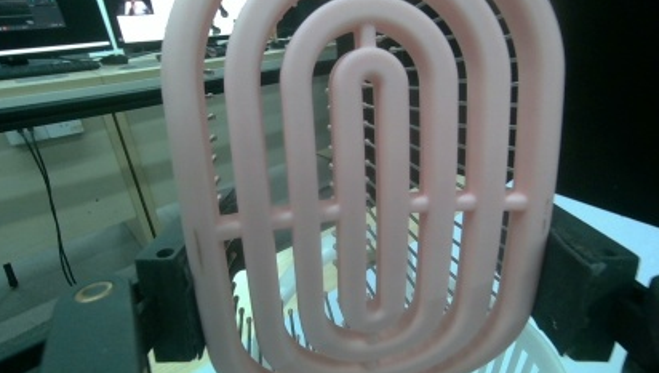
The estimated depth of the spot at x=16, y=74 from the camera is 104 cm.
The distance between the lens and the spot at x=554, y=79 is 7 cm.
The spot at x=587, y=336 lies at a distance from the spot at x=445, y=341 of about 3 cm.
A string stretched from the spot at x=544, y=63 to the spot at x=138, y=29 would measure 157 cm.
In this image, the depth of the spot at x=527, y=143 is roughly 7 cm.
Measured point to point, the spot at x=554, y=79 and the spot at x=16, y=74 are 141 cm apart.
